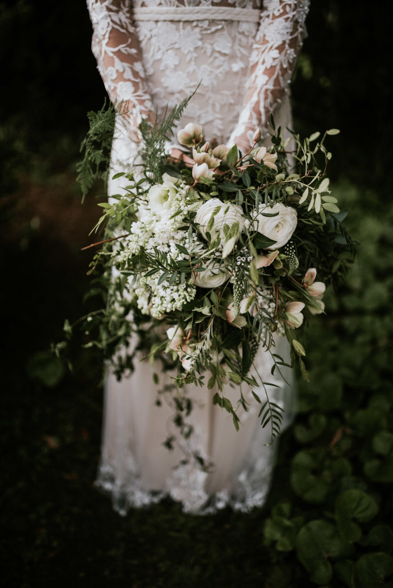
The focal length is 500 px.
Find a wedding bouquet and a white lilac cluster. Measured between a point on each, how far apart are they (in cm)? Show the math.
Wedding bouquet: at (217, 257), depth ~ 76.4 cm
White lilac cluster: at (166, 244), depth ~ 78.3 cm
Gap in the image plane ~ 8.2 cm
Depth gap = 78.3 - 76.4 = 1.9 cm
Straight-line distance = sqrt(gap in the image plane**2 + depth gap**2) = sqrt(8.2**2 + 1.9**2) = 8.4 cm
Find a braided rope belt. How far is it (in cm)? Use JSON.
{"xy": [196, 14], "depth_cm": 94.8}
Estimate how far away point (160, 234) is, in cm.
76.6
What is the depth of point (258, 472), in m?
1.342
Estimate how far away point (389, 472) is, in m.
1.187
